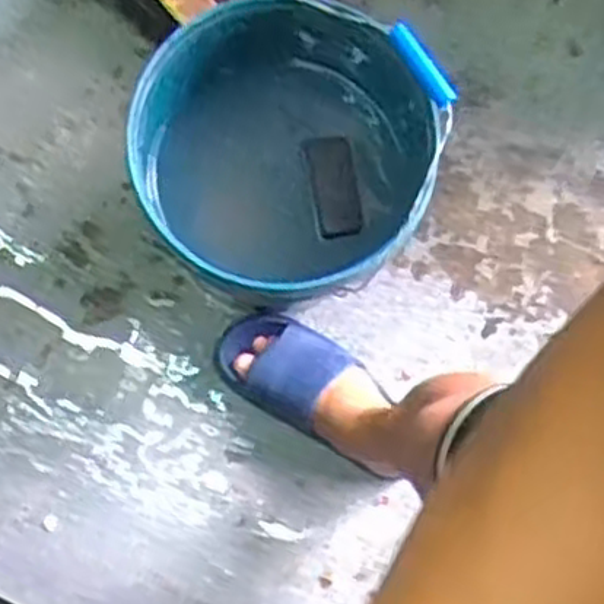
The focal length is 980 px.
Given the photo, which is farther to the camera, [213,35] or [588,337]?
[213,35]

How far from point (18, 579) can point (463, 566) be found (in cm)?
99.1

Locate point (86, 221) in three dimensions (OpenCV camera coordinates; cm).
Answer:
(-28.3, -10.7, 128.2)

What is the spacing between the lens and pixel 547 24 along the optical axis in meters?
1.344

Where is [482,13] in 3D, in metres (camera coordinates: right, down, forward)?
(0.248, -0.397, 1.337)

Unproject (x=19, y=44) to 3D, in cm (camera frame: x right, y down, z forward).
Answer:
(-39.0, -35.6, 133.7)

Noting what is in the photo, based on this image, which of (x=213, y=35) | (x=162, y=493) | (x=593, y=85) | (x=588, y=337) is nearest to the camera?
(x=588, y=337)

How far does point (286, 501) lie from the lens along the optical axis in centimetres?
122.3

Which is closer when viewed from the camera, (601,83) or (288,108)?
(288,108)

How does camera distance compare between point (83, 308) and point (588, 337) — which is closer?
point (588, 337)

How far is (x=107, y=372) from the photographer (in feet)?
4.062

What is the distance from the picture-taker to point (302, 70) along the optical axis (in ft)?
3.593

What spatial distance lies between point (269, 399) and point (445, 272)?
284mm

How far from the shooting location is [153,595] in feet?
3.970

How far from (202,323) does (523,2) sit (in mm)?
630

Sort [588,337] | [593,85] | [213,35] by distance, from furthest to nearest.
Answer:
[593,85]
[213,35]
[588,337]

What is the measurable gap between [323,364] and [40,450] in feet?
1.215

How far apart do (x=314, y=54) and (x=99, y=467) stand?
0.565 m

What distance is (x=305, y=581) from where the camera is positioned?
121.8 centimetres

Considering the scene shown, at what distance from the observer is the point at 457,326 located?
1261 mm

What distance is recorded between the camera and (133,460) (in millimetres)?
1215

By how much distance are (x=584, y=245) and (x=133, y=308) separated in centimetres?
59.7

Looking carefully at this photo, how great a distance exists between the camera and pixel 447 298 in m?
1.262
